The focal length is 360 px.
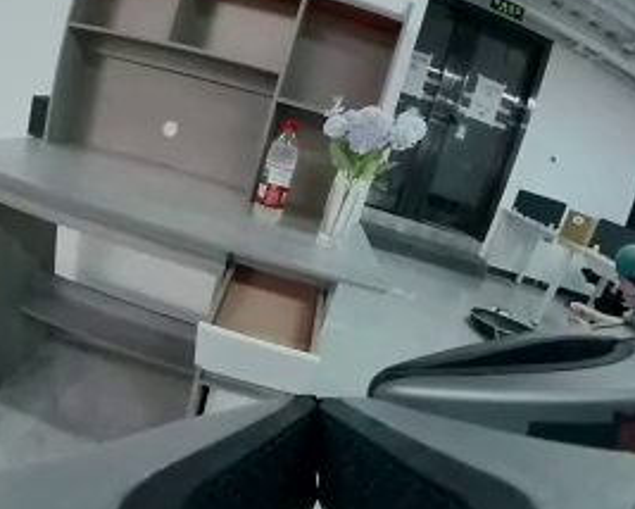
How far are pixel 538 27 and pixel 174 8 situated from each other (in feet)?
12.638

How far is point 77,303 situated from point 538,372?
1.203 m

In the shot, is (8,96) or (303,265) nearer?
(303,265)

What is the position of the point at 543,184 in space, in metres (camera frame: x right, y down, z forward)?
(2.474, -0.734, 3.490)

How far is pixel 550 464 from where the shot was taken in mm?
62

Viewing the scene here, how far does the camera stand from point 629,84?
9.979 feet

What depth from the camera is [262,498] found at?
8.3cm

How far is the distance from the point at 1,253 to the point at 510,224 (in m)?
4.120

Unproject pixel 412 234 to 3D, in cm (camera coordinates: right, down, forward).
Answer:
(99.3, -20.5, 366.4)

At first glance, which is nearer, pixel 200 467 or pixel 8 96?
pixel 200 467

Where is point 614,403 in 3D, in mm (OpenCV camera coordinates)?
(72, 38, 70)

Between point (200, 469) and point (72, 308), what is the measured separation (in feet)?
3.769

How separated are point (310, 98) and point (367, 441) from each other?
97.5cm

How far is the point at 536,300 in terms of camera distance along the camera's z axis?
11.194 ft

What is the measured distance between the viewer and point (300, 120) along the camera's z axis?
96.0 cm

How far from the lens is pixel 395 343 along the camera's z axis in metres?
1.935

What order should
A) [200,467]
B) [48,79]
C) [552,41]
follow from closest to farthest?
[200,467]
[48,79]
[552,41]

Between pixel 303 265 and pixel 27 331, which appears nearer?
pixel 303 265

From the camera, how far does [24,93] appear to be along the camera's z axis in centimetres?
91.2

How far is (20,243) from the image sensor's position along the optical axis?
841mm

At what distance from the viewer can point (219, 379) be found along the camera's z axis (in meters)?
0.786

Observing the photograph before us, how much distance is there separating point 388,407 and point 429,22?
3.948m

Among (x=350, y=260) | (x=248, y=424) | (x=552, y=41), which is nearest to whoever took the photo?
(x=248, y=424)
